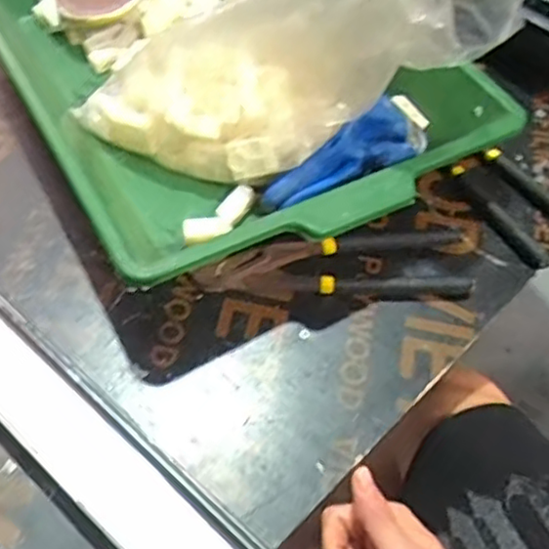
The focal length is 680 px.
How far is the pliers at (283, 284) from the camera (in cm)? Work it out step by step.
Edge pixels: (195, 282), (471, 279)
True size across the view ≈ 23.7 cm
Size in the image = √((471 - 195)² + (282 - 279)²) = 276 px
Depth = focal length × true size / size in the image = 680 × 23.7 / 276 = 58.4 cm
